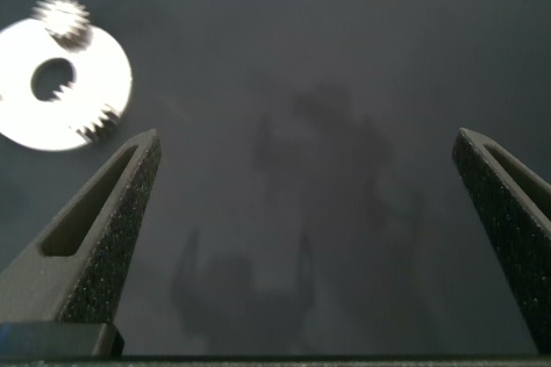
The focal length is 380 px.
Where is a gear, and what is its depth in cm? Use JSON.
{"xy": [59, 12], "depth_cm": 34.4}
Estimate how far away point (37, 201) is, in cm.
34.6
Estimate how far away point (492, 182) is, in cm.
10.2
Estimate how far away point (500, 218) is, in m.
0.10
